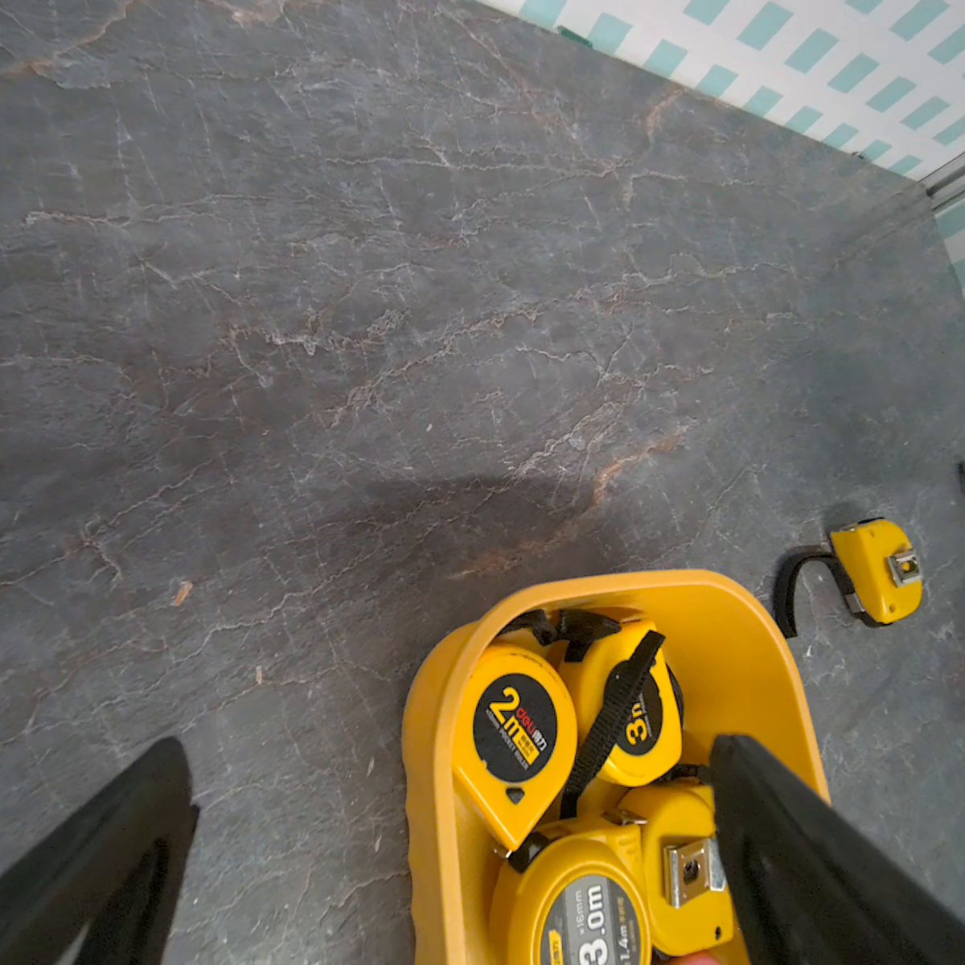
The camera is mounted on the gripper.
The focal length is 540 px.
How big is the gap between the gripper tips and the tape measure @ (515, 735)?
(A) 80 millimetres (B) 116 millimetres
B
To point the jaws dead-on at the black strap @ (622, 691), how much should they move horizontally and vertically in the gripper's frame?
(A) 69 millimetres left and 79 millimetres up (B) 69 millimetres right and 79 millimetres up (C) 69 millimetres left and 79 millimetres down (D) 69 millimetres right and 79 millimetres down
D
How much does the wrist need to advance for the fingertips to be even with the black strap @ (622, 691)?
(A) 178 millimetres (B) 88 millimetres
B
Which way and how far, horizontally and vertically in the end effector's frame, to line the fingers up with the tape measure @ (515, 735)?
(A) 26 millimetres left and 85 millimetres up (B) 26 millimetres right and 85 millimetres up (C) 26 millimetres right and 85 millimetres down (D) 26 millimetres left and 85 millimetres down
C
